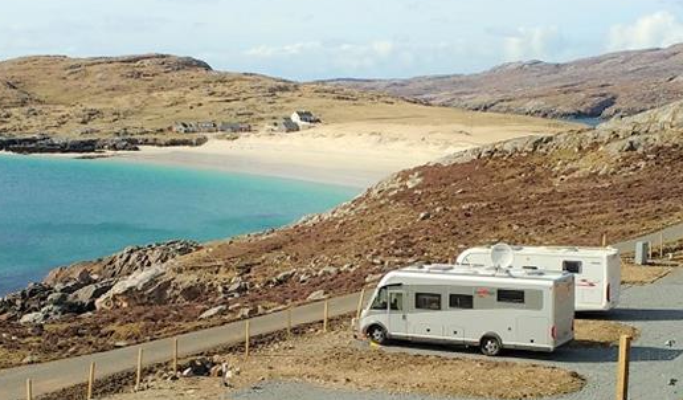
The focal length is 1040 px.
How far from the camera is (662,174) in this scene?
5573cm

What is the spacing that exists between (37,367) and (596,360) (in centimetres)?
1510

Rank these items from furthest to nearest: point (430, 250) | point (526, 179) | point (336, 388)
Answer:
point (526, 179) > point (430, 250) > point (336, 388)

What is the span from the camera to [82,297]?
1808 inches

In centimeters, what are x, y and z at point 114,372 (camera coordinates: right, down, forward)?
(-598, 456, 2727)

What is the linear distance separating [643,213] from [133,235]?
4020cm

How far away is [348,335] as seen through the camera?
29900mm

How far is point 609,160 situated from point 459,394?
39.3 m

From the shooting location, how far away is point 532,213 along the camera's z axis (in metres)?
50.6

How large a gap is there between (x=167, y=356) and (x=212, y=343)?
65.4 inches

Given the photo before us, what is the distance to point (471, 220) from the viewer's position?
51.2m

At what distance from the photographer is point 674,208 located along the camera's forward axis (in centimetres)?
4790

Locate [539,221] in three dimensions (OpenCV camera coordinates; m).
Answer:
(9.16, 1.04, 48.07)

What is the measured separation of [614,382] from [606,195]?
30882 mm

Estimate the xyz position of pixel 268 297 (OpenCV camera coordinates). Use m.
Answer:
(-2.80, 3.74, 39.66)

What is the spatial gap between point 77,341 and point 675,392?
19.0 m

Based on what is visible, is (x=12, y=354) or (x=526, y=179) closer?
(x=12, y=354)

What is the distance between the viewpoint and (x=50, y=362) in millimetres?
29368

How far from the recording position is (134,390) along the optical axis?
85.1ft

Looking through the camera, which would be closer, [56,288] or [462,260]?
[462,260]

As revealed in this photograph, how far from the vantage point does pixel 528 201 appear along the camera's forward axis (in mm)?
54117

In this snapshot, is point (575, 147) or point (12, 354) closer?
point (12, 354)

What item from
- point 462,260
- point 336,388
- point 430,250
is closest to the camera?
point 336,388
